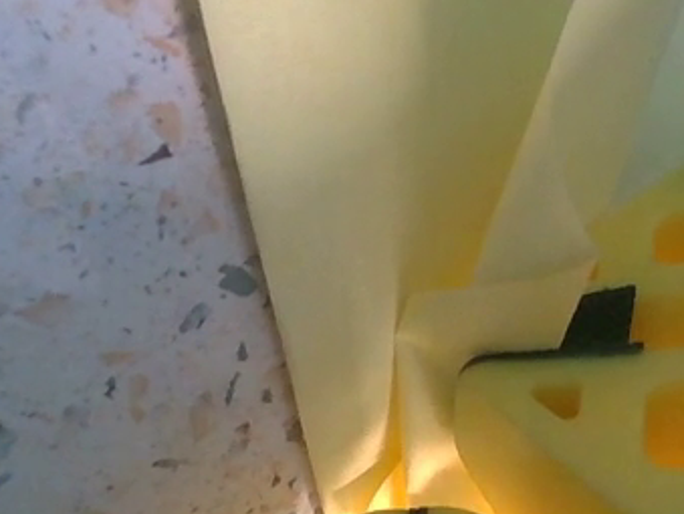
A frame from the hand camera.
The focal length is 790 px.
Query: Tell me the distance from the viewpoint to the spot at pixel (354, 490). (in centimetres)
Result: Around 10.0 cm.
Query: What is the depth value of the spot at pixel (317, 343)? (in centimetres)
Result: Around 9.1 cm.
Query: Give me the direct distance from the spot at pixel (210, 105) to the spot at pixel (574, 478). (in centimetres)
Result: Around 5.0 cm.
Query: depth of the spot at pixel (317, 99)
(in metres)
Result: Around 0.084 m.
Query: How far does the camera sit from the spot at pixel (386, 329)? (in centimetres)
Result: Around 9.7 cm.
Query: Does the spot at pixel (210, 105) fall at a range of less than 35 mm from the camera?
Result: Nope.
